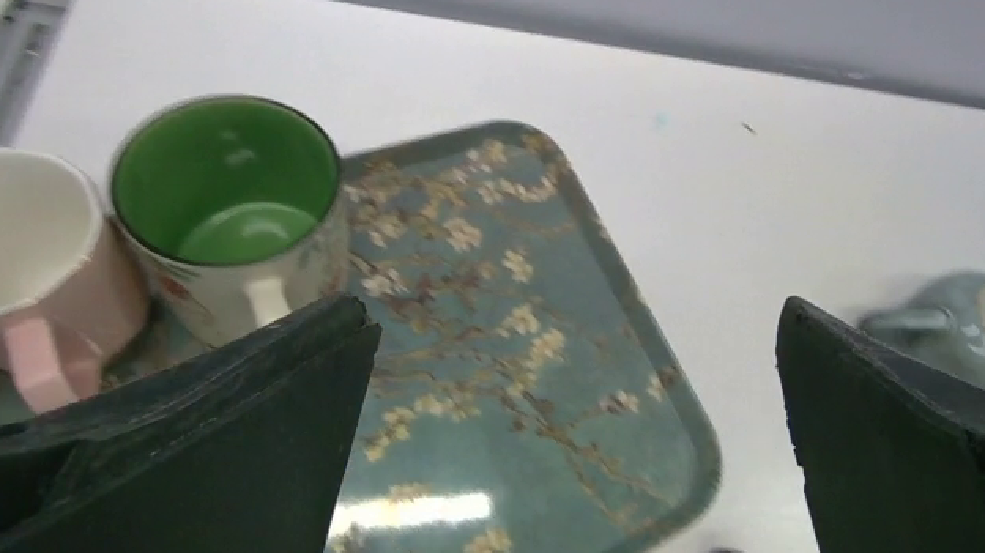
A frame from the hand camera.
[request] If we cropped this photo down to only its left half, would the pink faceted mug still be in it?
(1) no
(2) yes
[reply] 2
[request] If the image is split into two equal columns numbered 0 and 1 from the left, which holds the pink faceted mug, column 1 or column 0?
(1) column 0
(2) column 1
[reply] 1
